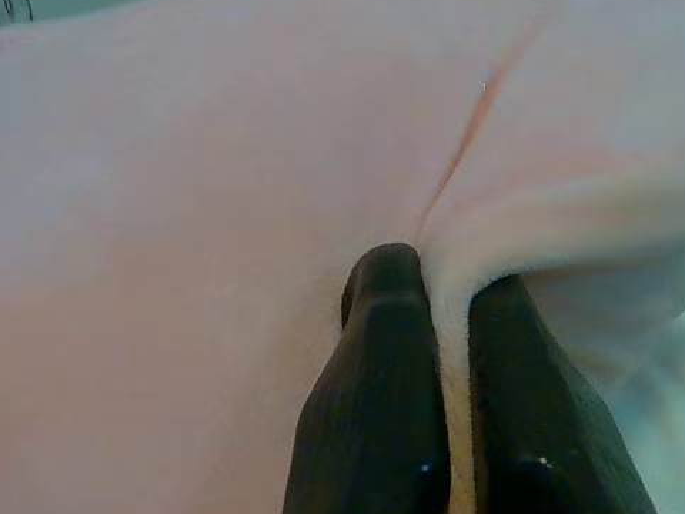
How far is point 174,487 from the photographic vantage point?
0.275ft

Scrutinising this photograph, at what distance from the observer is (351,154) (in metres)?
0.12

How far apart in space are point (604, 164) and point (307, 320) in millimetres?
57

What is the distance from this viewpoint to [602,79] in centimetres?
11.7

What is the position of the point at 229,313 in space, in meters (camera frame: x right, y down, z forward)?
(-0.019, 0.009, 0.099)

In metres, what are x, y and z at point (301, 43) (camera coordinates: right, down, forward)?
(-0.010, -0.051, 0.135)

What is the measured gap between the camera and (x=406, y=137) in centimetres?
12.0

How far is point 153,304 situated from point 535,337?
64mm

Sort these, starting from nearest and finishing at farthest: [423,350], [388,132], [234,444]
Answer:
[423,350] → [234,444] → [388,132]

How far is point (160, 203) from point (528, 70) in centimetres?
8.2

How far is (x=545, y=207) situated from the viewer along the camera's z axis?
86 mm

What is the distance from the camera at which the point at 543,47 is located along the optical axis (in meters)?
0.13

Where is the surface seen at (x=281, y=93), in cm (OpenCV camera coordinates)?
(-1.3, -3.6, 12.7)

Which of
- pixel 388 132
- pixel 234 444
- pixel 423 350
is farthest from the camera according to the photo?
pixel 388 132

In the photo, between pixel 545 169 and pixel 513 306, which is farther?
pixel 545 169

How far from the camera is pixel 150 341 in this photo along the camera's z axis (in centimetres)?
9.6

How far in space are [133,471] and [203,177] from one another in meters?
0.06

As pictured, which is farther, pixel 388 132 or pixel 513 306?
pixel 388 132

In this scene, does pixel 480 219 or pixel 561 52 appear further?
pixel 561 52

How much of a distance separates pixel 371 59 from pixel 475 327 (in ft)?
0.27

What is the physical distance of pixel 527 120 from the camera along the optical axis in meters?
0.11

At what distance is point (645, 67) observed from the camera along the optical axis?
4.69 inches

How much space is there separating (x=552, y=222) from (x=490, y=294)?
19 millimetres
